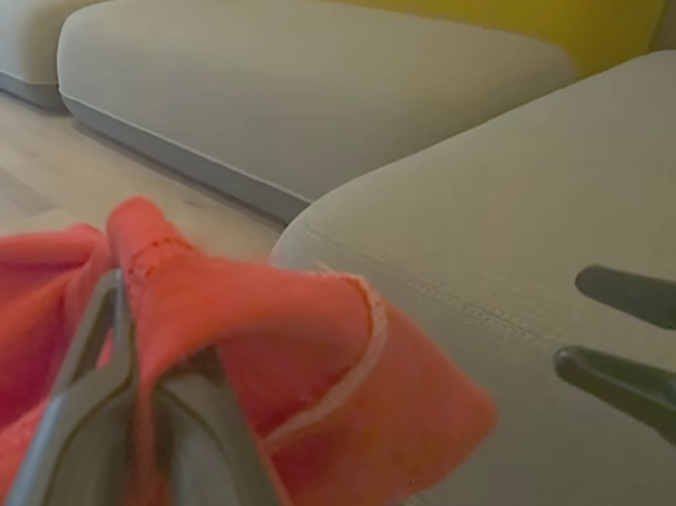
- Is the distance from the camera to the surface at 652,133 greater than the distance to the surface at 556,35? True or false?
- false
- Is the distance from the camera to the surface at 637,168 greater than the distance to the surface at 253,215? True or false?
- false
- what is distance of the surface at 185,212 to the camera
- It's 1.32 metres away.
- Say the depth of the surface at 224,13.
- 1.46 metres, roughly.
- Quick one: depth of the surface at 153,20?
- Maybe 1.39 metres.
